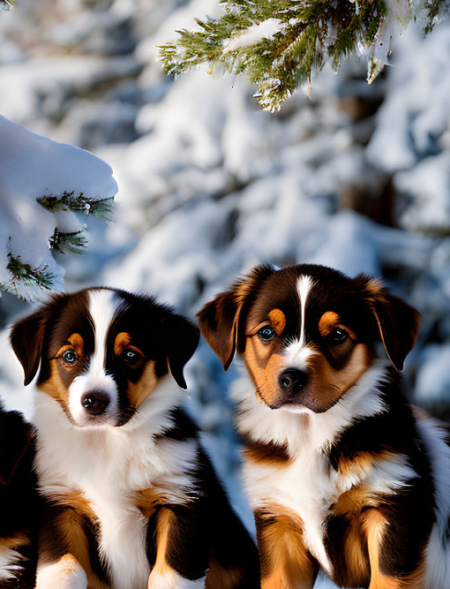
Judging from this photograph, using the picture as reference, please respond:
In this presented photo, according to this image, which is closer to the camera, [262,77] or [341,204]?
[262,77]

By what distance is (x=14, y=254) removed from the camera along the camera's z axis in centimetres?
311

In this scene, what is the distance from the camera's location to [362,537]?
2.78 m

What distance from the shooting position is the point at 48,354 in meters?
2.93

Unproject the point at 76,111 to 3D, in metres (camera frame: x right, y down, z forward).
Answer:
(-1.49, -1.83, 9.43)

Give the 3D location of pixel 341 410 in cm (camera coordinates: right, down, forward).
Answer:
(34, 33, 281)

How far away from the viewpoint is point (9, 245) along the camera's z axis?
310 cm

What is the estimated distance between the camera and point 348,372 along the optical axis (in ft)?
9.06

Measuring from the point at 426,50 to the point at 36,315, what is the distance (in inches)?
239

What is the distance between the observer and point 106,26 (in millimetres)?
9641

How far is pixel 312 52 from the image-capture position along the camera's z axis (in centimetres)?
280

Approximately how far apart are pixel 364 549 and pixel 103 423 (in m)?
0.82

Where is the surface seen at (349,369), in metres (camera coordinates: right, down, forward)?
(0.36, 0.21, 2.77)

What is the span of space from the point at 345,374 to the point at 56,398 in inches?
35.0

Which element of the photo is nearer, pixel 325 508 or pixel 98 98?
pixel 325 508

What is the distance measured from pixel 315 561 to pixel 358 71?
19.7 ft

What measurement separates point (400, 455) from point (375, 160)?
549 centimetres

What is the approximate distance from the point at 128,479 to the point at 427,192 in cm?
568

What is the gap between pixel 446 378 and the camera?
7.80 metres

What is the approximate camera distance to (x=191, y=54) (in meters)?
2.84

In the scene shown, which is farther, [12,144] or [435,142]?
[435,142]

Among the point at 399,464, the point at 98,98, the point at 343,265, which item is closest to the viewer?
the point at 399,464

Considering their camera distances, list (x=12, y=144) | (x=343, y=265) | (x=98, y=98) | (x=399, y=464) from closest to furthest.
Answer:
(x=399, y=464) < (x=12, y=144) < (x=343, y=265) < (x=98, y=98)
